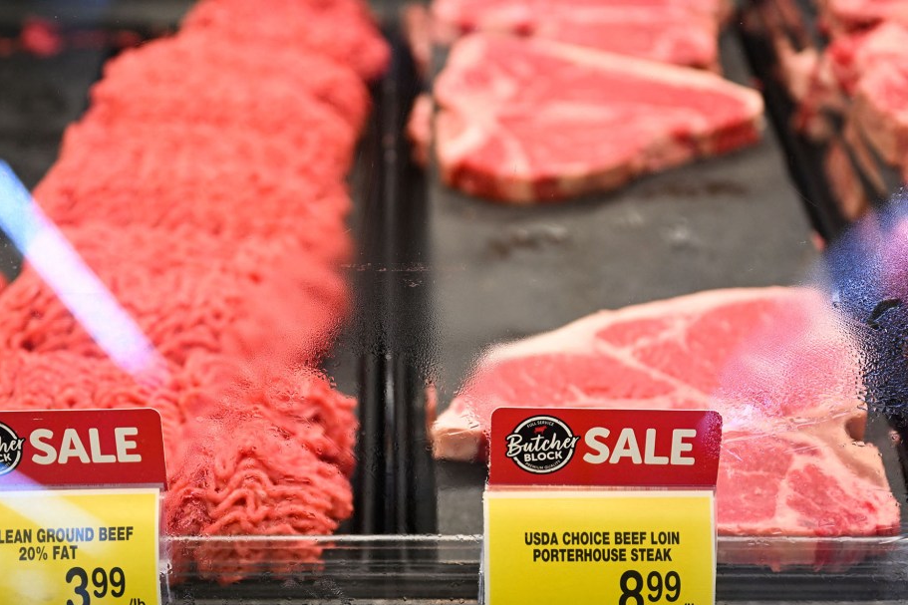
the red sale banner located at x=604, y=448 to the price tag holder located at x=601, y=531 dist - 3.3 centimetres
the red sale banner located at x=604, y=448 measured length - 8.9 centimetres
